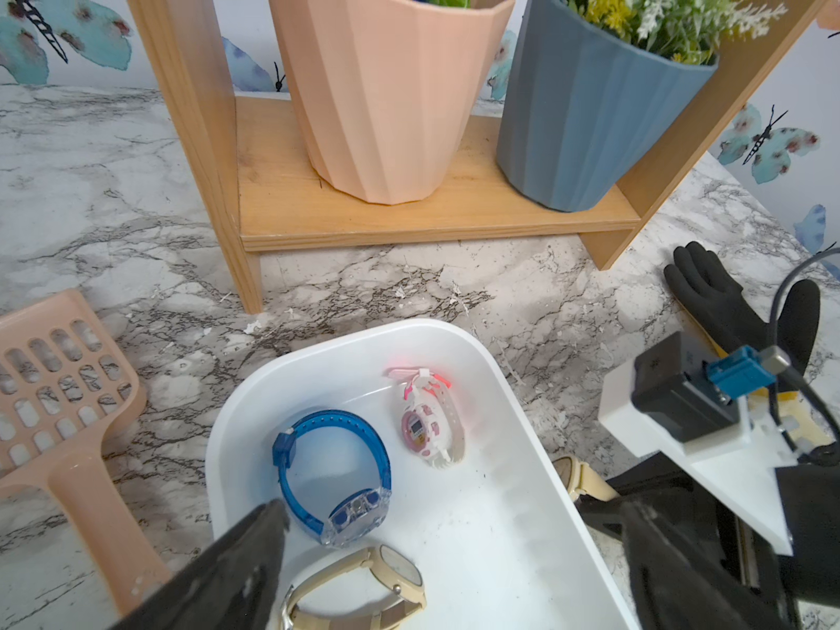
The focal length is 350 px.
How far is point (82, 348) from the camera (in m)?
0.232
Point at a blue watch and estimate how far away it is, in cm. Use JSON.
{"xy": [356, 517], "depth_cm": 19.2}
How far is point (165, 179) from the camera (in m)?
0.323
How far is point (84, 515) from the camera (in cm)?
17.9
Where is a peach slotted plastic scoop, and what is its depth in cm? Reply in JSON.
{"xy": [41, 384], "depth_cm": 21.8}
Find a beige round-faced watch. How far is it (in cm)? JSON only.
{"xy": [391, 567], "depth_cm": 19.1}
